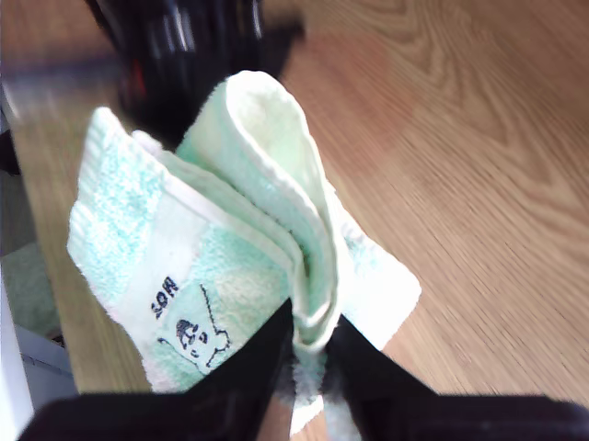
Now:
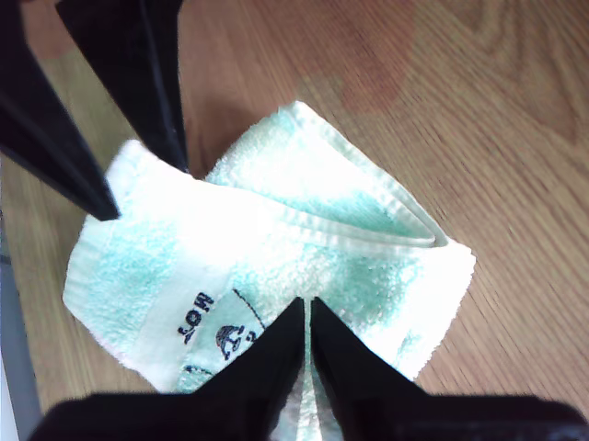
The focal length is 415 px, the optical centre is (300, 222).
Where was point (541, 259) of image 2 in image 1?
[495, 224]
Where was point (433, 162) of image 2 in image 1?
[408, 160]
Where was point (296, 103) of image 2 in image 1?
moved
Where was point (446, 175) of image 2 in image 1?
[419, 169]
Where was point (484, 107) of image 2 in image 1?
[440, 123]
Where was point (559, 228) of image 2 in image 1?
[504, 202]
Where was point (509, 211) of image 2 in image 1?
[467, 192]
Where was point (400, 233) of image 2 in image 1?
moved
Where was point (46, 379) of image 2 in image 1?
[81, 353]
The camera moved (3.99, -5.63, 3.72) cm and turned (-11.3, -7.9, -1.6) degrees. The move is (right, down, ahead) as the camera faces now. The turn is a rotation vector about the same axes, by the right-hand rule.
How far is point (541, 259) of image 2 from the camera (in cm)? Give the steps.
Same point in image 1: (495, 224)
Lens distortion: small
With the camera's turn undone = (495, 224) rotated by (11.3, 7.9, 1.6) degrees = (576, 145)
Parallax in y = 145 - 259 = -114 px
Pixels from centre = 145 - 222 = -77 px
Depth = (focal length * move down - pixels from centre * move ahead) / parallax = (415 * (-5.63) - (-77) * 3.72) / (-114) = (-2336.45 - (-286.44)) / (-114) = -2050.01 / (-114) = 18.0 cm
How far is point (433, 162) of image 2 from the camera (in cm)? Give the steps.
Same point in image 1: (408, 160)
Lens distortion: small
With the camera's turn undone = (408, 160) rotated by (11.3, 7.9, 1.6) degrees = (483, 71)
Parallax in y = 71 - 162 = -91 px
Pixels from centre = 71 - 222 = -151 px
Depth = (focal length * move down - pixels from centre * move ahead) / parallax = (415 * (-5.63) - (-151) * 3.72) / (-91) = (-2336.45 - (-561.72)) / (-91) = -1774.73 / (-91) = 19.5 cm
